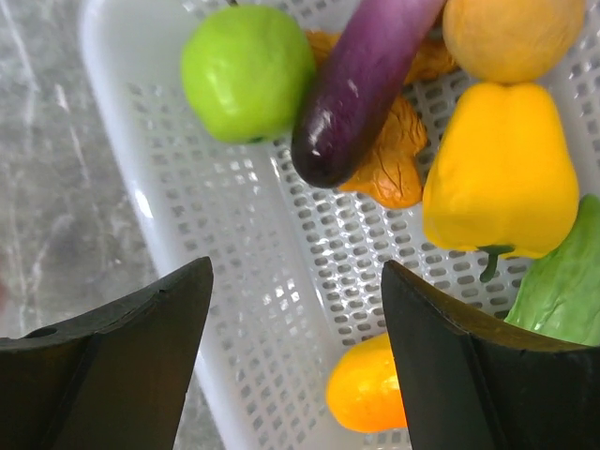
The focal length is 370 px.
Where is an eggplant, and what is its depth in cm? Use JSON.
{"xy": [354, 88], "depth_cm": 18.3}
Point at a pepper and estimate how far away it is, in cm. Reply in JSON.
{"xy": [501, 192], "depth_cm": 17.2}
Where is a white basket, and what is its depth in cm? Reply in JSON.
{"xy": [298, 252], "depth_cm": 28.8}
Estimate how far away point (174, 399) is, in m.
0.11
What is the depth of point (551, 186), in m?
0.17
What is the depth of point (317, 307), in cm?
29.1
